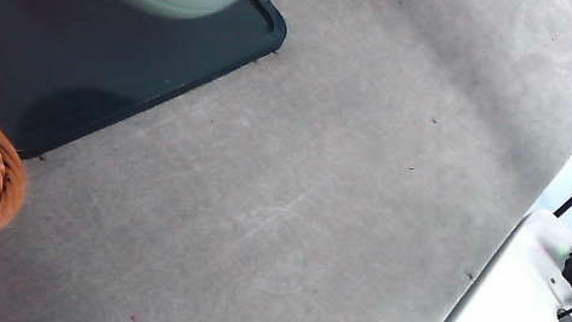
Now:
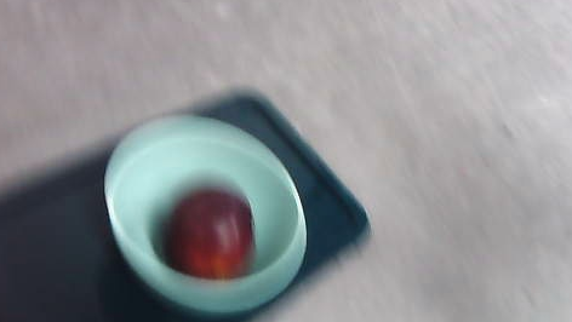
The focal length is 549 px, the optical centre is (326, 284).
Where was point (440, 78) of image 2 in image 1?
out of view
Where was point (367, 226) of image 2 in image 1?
[285, 33]
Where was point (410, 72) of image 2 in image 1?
out of view
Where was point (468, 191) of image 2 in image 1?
[383, 24]
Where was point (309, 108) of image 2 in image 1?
out of view
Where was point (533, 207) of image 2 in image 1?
[443, 50]
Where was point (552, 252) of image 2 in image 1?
[458, 90]
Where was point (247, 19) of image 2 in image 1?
out of view
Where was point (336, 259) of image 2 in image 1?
[254, 55]
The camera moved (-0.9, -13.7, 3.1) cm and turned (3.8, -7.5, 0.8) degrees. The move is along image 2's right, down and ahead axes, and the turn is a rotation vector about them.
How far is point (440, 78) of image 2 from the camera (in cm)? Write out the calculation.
Match in image 1: out of view, so can't triangulate
Estimated depth ≈ 59.2 cm
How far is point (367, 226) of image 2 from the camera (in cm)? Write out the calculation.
Match in image 1: (285, 33)
Lens distortion: small
Corrected for the turn = (285, 33) rotated by (-3.8, 7.5, -0.8) degrees = (354, 76)
Parallax in y = 76 - 226 = -150 px
Pixels from centre = 76 - 284 = -208 px
Depth = (focal length * move down - pixels from centre * move ahead) / parallax = (549 * (-13.7) - (-208) * 3.1) / (-150) = (-7521.3 - (-644.8)) / (-150) = -6876.5 / (-150) = 45.8 cm
